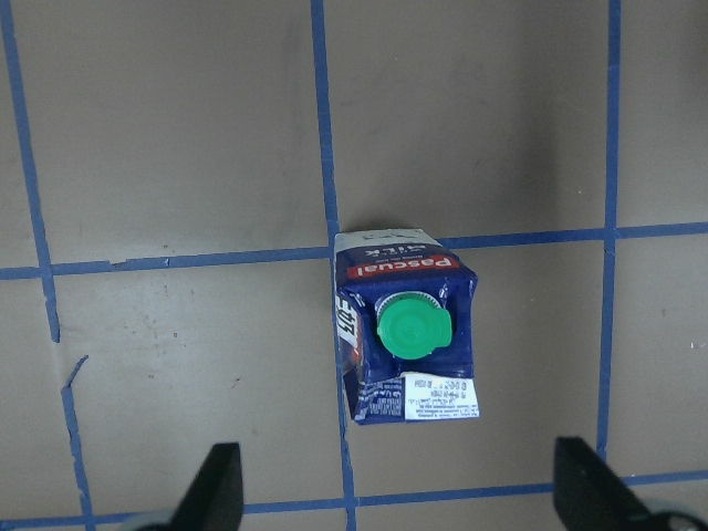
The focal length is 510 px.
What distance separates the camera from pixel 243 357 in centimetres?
45.2

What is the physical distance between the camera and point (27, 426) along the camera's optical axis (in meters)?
0.459

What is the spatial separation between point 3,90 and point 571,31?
452 mm

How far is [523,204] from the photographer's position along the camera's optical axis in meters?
0.433

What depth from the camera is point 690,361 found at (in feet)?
1.527

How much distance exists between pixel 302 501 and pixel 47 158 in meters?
0.373

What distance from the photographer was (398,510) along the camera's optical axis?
48.7 cm

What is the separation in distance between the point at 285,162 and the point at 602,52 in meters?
0.269

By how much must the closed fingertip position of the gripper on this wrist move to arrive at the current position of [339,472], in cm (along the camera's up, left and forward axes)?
(-13.5, 2.8, 31.7)

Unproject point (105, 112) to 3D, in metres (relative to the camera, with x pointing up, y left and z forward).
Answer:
(0.122, 0.200, 0.409)

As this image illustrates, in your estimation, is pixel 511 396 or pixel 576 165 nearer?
pixel 576 165

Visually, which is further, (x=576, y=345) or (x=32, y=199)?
(x=576, y=345)

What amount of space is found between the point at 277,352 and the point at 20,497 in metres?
0.279

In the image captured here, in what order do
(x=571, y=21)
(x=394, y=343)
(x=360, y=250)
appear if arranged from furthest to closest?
(x=571, y=21) > (x=360, y=250) > (x=394, y=343)

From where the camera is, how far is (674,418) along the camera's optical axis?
476mm

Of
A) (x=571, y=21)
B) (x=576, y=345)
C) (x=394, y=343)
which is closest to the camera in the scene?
(x=394, y=343)

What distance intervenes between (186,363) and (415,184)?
0.252 m

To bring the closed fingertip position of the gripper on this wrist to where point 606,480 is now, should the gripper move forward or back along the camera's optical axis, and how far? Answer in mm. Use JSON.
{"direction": "back", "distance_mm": 41}

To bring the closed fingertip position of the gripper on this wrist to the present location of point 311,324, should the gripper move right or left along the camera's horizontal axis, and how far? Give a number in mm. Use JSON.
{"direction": "left", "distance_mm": 51}

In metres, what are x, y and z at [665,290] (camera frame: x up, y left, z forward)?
(-0.022, -0.272, 0.452)

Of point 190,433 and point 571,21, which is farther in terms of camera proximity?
point 190,433

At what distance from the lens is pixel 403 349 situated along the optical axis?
0.819 ft

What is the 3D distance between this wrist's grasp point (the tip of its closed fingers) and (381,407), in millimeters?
97

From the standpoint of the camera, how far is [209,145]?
41.6 centimetres

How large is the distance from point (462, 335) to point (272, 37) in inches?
11.26

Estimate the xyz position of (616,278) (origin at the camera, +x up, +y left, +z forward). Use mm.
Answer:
(-11, -227, 448)

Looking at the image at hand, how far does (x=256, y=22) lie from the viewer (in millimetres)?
400
